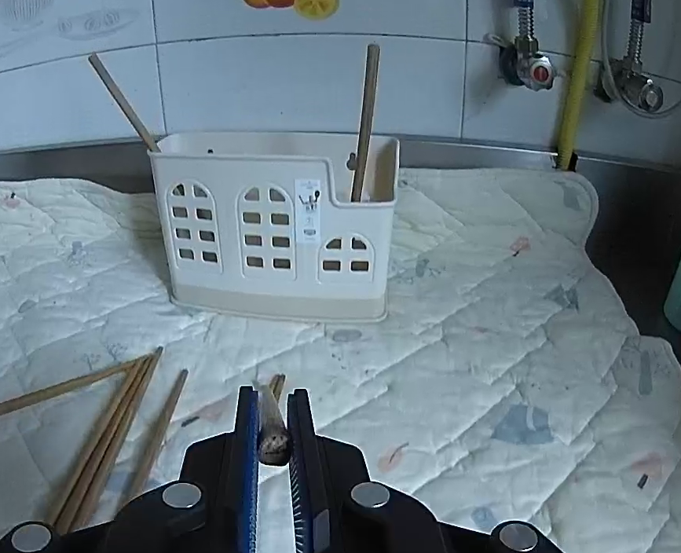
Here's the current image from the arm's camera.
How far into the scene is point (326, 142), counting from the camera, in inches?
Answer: I'd estimate 15.4 inches.
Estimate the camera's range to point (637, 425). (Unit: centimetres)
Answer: Its depth is about 29.6 centimetres.
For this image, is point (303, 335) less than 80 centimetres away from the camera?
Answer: Yes
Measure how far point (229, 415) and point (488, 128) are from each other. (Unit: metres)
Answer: About 0.400 metres apart.
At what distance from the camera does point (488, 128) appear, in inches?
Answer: Point (488, 128) sits about 19.8 inches away.
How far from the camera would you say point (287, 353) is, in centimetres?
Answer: Close to 36.8 centimetres.
